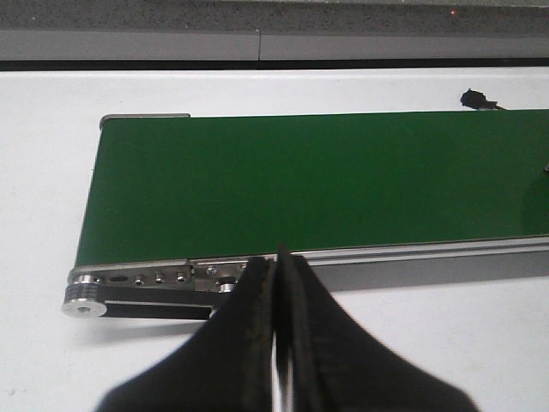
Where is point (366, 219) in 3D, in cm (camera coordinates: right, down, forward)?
(7.2, 2.6, 33.2)

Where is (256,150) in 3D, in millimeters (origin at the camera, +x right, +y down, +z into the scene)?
(-17, -32, 371)

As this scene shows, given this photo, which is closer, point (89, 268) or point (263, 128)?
point (89, 268)

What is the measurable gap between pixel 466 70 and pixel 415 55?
3.05 inches

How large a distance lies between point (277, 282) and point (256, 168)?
24.6 centimetres

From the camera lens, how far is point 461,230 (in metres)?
0.33

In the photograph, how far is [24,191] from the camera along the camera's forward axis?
405mm

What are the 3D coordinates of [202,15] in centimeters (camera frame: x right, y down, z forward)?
(-8.4, -19.8, 48.8)

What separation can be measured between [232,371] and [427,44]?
0.59 m

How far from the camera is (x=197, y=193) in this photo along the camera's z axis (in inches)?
13.22

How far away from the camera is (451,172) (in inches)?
14.62

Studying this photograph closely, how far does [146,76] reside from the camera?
0.53m

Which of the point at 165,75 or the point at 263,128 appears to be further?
the point at 165,75

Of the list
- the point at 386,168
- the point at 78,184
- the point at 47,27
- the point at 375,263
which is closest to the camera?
the point at 375,263

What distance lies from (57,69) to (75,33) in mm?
59

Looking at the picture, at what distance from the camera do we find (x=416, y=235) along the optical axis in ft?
1.07

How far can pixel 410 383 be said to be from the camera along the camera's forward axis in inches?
2.40

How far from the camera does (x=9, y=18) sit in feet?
1.52

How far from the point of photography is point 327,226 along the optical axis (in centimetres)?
32.5

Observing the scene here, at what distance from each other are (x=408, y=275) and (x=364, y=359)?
32.9cm

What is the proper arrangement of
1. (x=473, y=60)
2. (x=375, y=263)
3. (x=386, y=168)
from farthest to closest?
(x=473, y=60) > (x=386, y=168) > (x=375, y=263)

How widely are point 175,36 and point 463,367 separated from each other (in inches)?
17.99

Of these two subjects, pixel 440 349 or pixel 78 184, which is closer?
pixel 440 349
